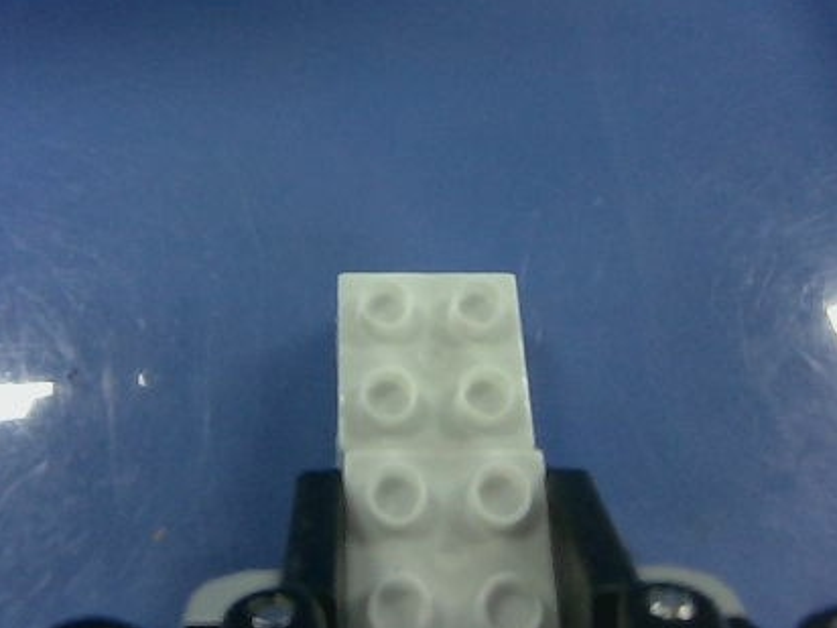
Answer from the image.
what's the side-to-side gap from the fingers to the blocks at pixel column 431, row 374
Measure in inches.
0.1 inches to the left
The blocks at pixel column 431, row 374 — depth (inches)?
about 6.2 inches
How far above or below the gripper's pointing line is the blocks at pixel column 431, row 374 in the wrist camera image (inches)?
1.1 inches up
